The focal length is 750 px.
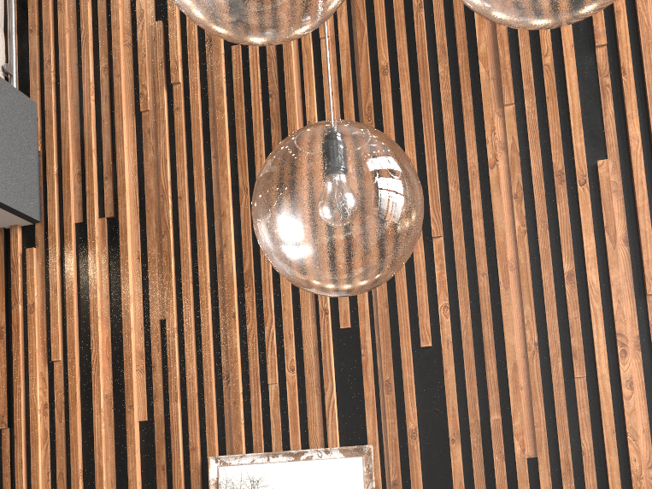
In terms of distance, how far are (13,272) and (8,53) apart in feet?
3.49

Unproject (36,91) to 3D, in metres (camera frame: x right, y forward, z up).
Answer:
(-1.43, 3.89, 0.73)

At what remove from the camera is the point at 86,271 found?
11.8 ft

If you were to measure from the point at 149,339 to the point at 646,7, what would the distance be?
2.51 meters

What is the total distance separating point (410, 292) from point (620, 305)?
0.83 meters

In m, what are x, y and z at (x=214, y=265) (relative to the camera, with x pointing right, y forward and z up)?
(-0.51, 3.44, -0.10)

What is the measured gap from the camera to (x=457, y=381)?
303 cm

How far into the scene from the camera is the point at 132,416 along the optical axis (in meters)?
3.30

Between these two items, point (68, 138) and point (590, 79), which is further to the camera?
point (68, 138)

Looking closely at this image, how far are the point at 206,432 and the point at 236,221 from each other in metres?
0.96

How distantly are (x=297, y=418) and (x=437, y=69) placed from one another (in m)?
1.62

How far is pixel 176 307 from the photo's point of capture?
3.43m

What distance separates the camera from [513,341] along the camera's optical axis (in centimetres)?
299

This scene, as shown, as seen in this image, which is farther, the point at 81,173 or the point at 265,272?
the point at 81,173

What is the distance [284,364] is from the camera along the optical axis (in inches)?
127

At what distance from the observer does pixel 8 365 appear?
3569 mm

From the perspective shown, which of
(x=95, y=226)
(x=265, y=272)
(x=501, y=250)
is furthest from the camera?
(x=95, y=226)

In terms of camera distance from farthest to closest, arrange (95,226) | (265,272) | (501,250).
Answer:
(95,226) → (265,272) → (501,250)

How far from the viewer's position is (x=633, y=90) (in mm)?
3147

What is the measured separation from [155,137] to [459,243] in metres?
1.53

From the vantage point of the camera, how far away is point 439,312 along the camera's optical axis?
310cm

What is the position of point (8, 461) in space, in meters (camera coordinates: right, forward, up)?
(-1.51, 3.43, -1.02)

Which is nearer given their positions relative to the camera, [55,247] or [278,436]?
[278,436]
